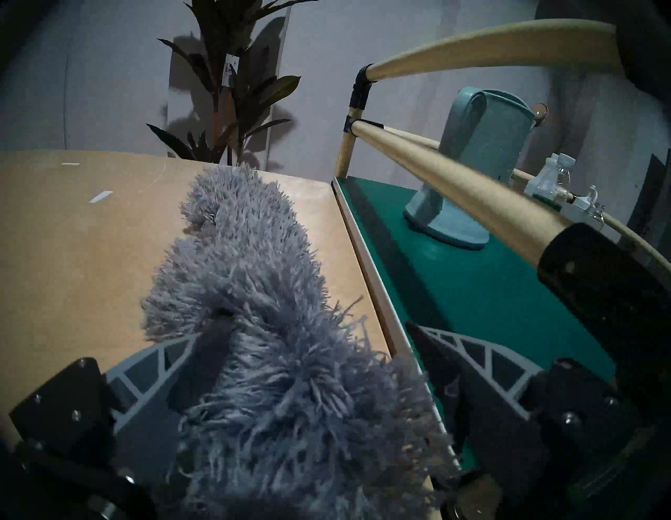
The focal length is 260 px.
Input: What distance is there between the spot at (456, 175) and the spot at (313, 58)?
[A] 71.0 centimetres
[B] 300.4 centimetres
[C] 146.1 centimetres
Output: [C] 146.1 centimetres
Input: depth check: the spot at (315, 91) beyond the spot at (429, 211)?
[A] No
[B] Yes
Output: [B] Yes
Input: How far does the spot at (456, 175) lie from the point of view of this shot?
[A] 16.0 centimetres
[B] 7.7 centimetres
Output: [A] 16.0 centimetres
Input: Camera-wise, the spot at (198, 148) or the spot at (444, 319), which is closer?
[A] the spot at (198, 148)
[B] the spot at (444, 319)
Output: [B] the spot at (444, 319)
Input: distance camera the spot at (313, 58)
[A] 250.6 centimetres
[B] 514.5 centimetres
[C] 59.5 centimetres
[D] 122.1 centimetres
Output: [D] 122.1 centimetres
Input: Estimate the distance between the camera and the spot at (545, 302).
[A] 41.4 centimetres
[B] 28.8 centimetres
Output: [B] 28.8 centimetres
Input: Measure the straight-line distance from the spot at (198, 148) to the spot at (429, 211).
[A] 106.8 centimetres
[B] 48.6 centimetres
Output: [A] 106.8 centimetres
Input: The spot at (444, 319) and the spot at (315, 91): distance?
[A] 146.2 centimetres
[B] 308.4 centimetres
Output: [A] 146.2 centimetres
